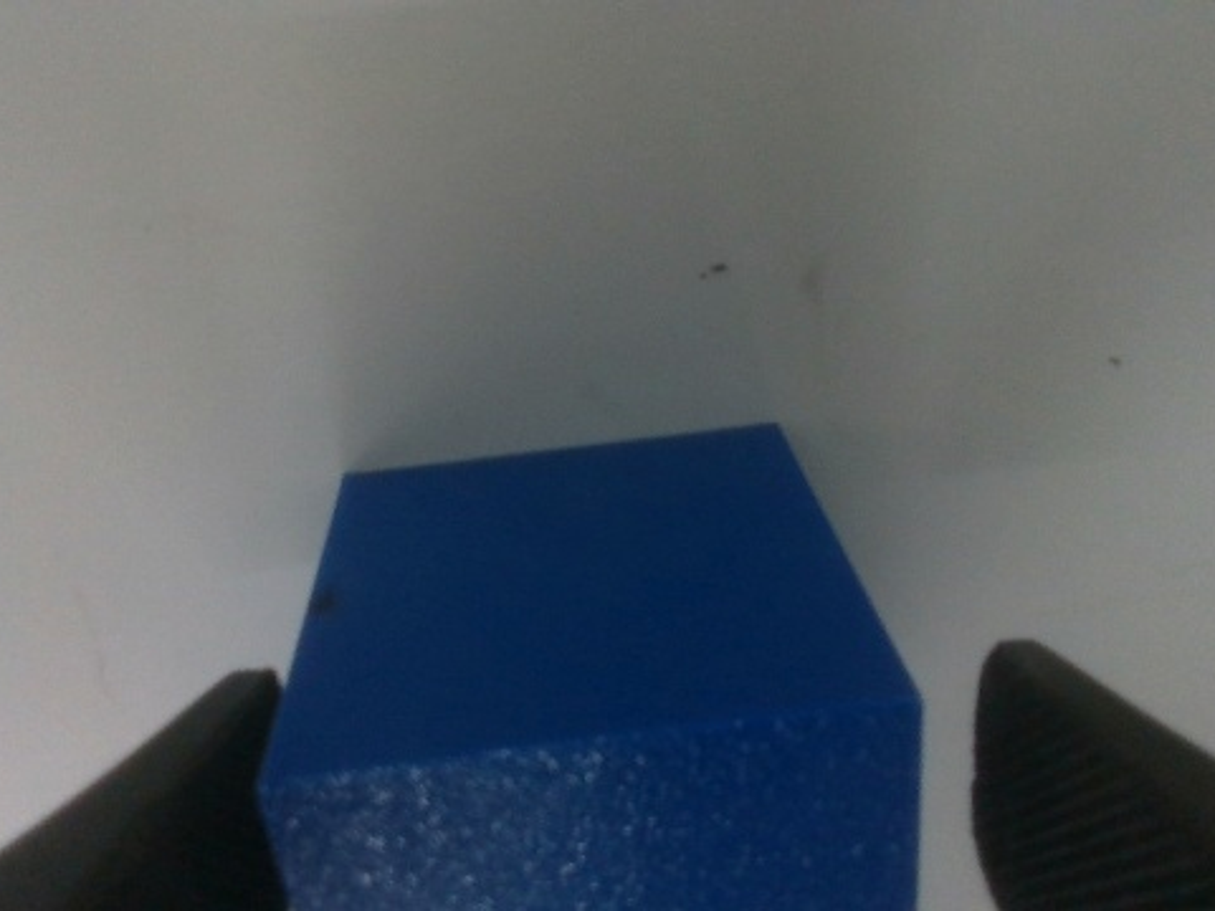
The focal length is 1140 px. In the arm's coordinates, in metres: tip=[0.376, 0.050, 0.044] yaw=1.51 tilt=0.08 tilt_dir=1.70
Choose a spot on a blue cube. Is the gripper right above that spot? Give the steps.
Blue cube: at (593, 621)
Where the gripper would land: (656, 735)
Gap right in the picture ≈ -0.006 m
Gap up in the picture ≈ 0.020 m
Picture right, in the arm's axes = (cos(yaw), sin(yaw)) = (cos(1.51), sin(1.51)) = (0.061, 0.998)
Picture up, in the arm's axes = (-sin(yaw), cos(yaw)) = (-0.998, 0.061)
Move = gap right × picture right + gap up × picture up = -0.006 × (0.061, 0.998) + 0.020 × (-0.998, 0.061) = (-0.020, -0.005) m
Target = tip + move = (0.376, 0.050) + (-0.020, -0.005) = (0.356, 0.045) m
Length of the move = √((-0.020)² + (-0.005)²) = 0.021 m
Lined up (within 0.02 m)? 0.021 ≥ 0.02, so no
